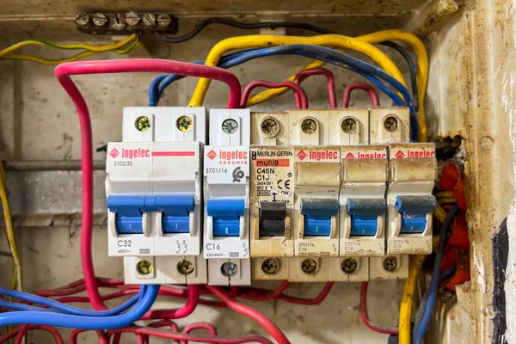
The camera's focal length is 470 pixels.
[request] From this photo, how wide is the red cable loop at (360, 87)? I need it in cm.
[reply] 1.5 cm.
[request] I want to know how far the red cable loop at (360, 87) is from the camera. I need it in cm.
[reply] 20.9 cm.
